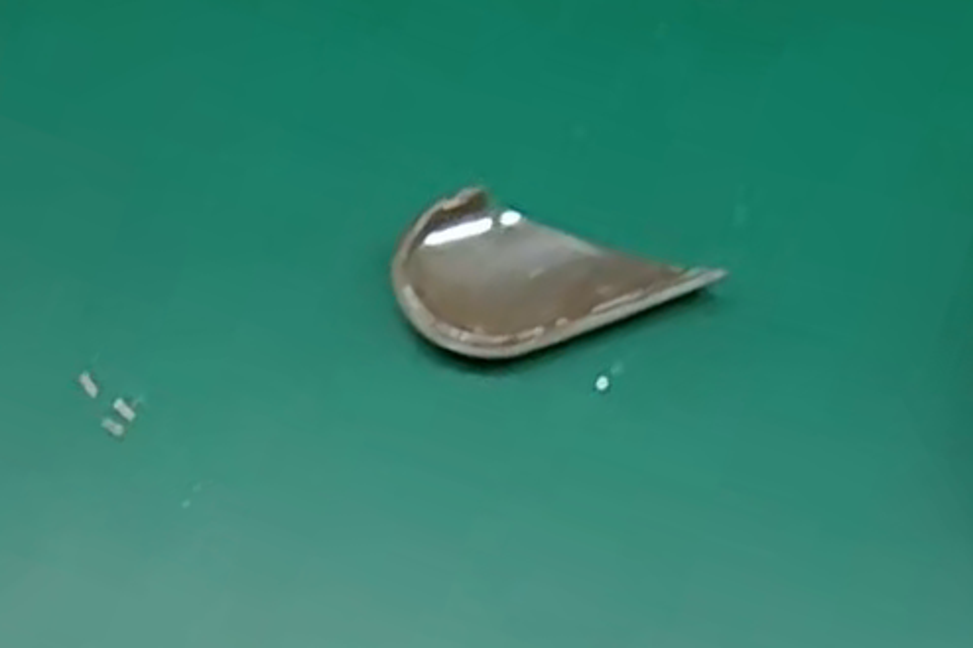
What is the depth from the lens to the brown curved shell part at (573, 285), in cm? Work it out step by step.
Opposite edges: (432, 205), (698, 293)
Physical size across the view ~ 7.7 cm
Apparent size = sqrt((698 - 432)**2 + (293 - 205)**2) = 280 px
Focal length ~ 1370 px
Depth = focal length * physical size / apparent size = 1370 * 7.7 / 280 = 37.7 cm
